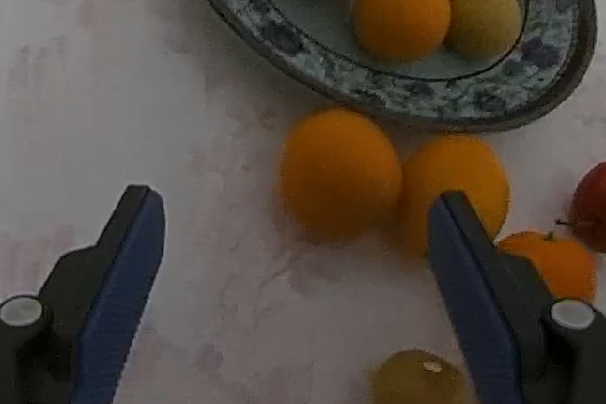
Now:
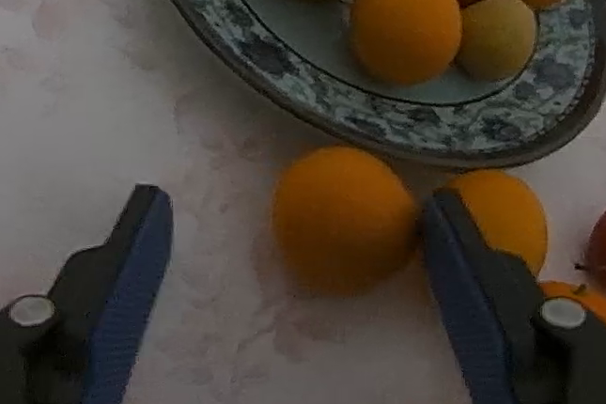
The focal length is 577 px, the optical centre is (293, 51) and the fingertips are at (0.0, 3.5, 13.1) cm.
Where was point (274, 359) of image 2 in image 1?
[290, 295]
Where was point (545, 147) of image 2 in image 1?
[527, 115]
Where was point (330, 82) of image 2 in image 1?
[337, 60]
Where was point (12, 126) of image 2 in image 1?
[62, 102]
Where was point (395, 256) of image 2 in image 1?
[389, 201]
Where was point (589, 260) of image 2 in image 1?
[570, 217]
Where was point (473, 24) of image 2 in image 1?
[462, 10]
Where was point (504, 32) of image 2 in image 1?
[489, 16]
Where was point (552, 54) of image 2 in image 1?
[539, 37]
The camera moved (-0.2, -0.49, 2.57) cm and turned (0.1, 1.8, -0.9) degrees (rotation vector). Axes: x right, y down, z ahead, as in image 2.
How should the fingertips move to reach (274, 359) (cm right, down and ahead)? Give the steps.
Match in image 1: (290, 295)
Lens distortion: too large to triangulate
Depth ≈ 11.9 cm
Right of the camera ≈ -0.4 cm
Down from the camera ≈ 7.1 cm
From the fingertips = (right, down, depth) − fingertips = (-0.4, 7.1, 11.9) − (0.0, 3.5, 13.1) = (-0.4, 3.6, -1.2) cm
Between the fingers? no
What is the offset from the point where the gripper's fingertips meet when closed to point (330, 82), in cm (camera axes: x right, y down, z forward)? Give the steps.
Match in image 1: (337, 60)
Lens distortion: small
Without the rotation = (337, 60) rotated by (-0.1, -1.8, 0.9) degrees = (319, 62)
Disparity in y = 62 − 82 = -20 px
Pixels from centre = 62 − 51 = 11 px
Depth = (focal length × move down − pixels from centre × move ahead) ÷ disparity = (577 × (-0.49) − 11 × 2.57) ÷ (-20) = (-282.73 − 28.27) ÷ (-20) = -311 ÷ (-20) = 15.6 cm
Right of the camera = (x − centre x) × depth ÷ focal length = (330 − 293) × 15.6 ÷ 577 = 1.0 cm
Down from the camera = (y − centre y) × depth ÷ focal length = (82 − 51) × 15.6 ÷ 577 = 0.8 cm
From the fingertips = (right, down, depth) − fingertips = (1.0, 0.8, 15.6) − (0.0, 3.5, 13.1) = (1.0, -2.7, 2.5) cm
Between the fingers? no
